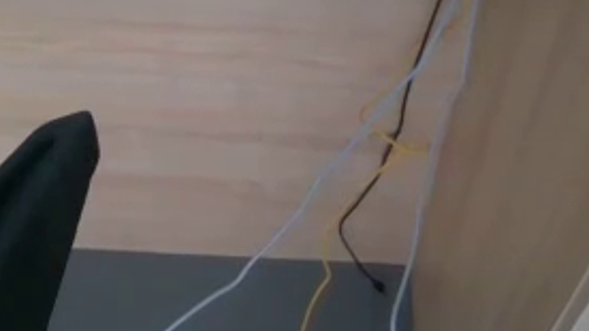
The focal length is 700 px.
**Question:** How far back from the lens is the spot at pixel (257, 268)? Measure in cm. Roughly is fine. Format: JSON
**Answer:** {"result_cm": 130}

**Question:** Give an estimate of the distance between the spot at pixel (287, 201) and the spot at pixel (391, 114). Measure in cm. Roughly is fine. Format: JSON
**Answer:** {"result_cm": 26}

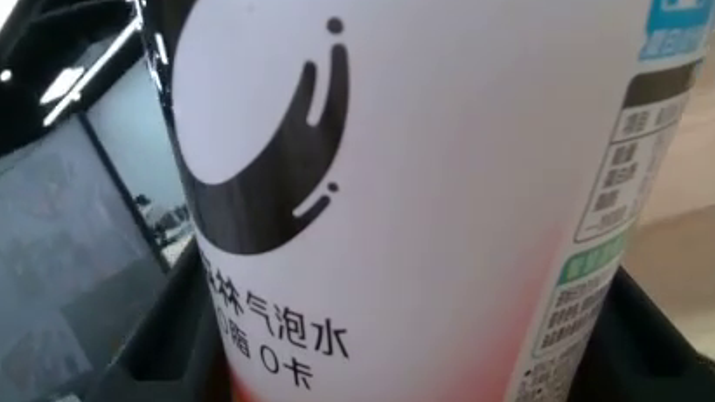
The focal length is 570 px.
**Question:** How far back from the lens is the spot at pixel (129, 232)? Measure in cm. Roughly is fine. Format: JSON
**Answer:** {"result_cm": 66}

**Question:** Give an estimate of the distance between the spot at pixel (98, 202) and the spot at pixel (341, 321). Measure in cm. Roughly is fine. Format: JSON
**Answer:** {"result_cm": 67}

